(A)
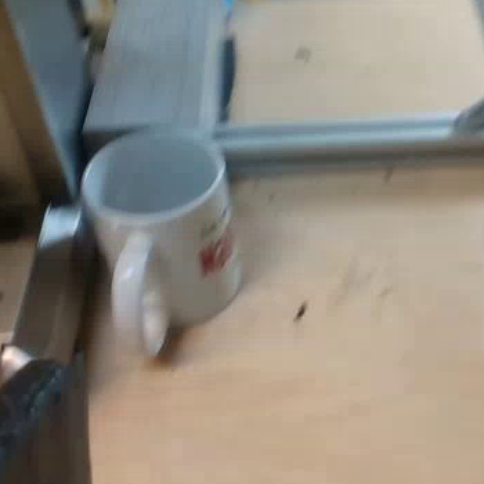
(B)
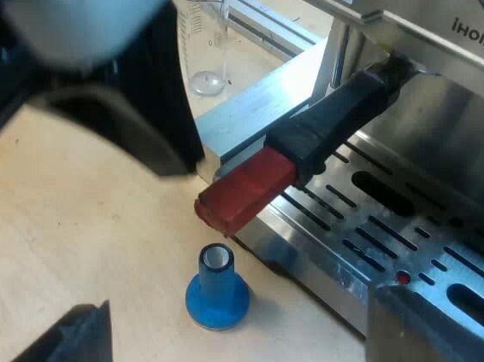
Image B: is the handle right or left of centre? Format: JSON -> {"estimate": "right"}
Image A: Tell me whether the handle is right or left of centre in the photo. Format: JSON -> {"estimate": "left"}
